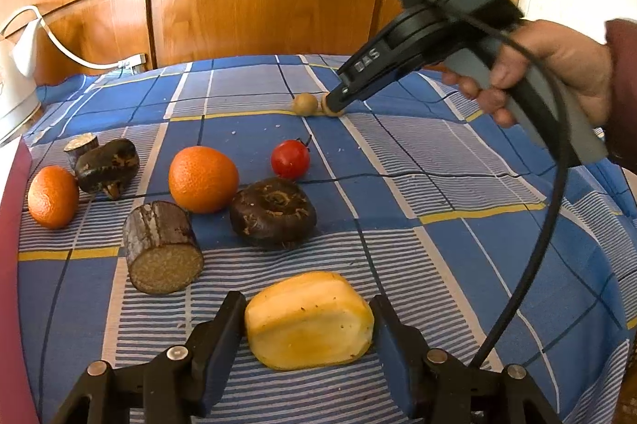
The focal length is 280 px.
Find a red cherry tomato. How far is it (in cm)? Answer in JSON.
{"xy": [290, 158], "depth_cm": 17.7}
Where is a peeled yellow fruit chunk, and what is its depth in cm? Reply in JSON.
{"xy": [309, 321], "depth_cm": 9.7}
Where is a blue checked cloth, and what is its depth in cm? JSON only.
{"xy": [470, 236], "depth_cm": 16.6}
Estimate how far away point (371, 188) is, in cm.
19.1
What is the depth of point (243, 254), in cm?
14.2
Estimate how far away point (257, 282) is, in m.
0.131
